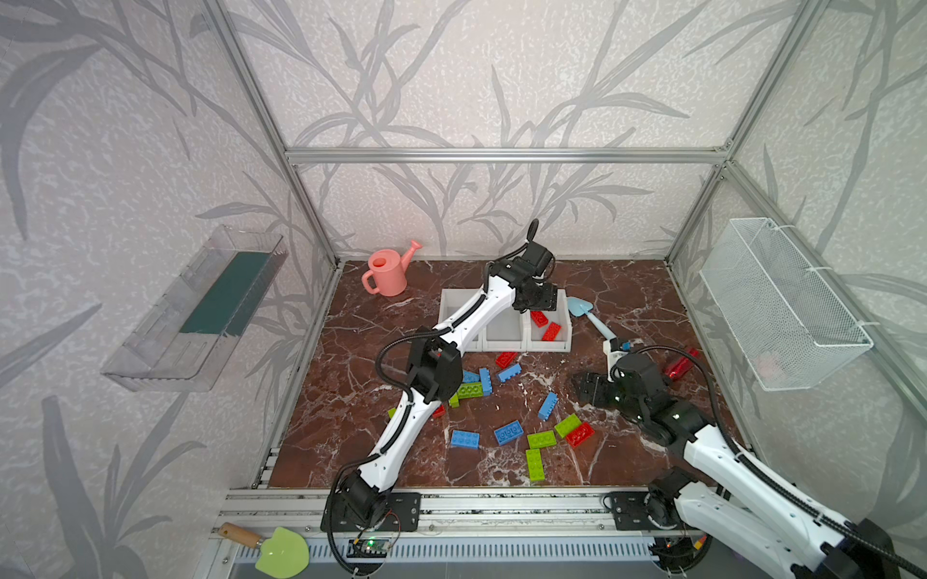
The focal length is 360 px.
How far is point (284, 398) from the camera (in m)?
0.97
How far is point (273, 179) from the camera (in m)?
0.94
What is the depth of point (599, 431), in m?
0.86
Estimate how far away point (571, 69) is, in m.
0.82
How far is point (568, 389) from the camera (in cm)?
93.4
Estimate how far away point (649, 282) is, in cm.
116.7
